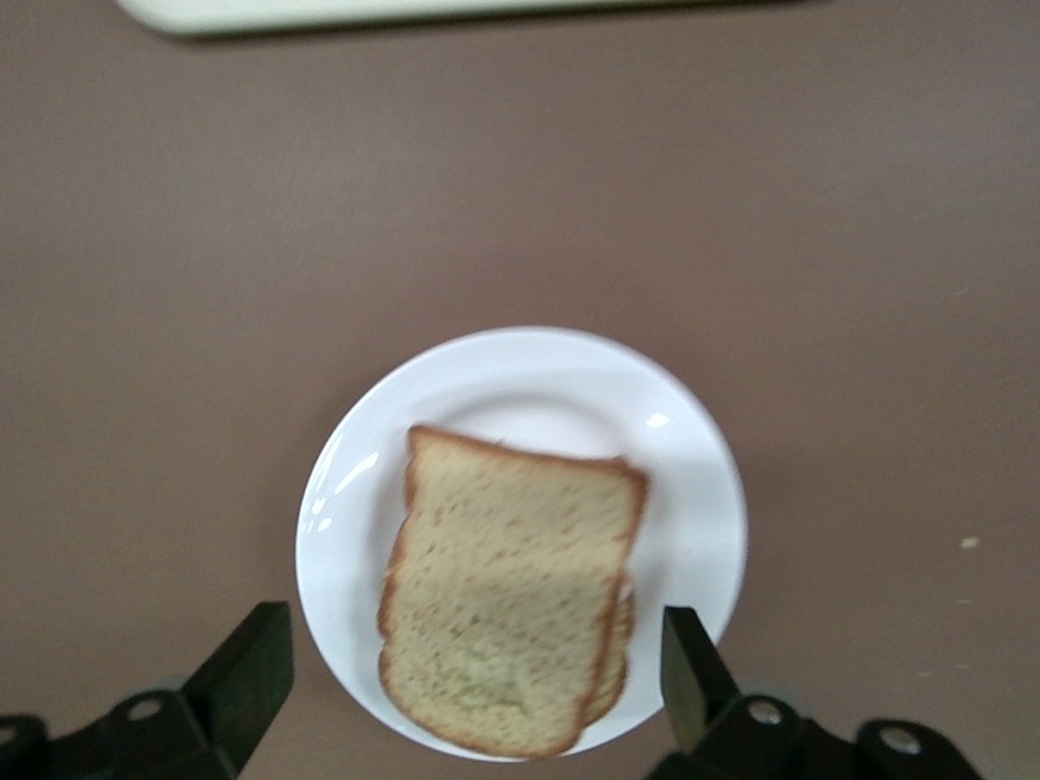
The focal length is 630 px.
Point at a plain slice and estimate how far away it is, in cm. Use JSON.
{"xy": [514, 540], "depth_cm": 29.6}
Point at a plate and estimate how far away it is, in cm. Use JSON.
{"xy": [561, 390], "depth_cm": 32.0}
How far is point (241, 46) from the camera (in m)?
0.31
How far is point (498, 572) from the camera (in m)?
0.30
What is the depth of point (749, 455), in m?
0.35
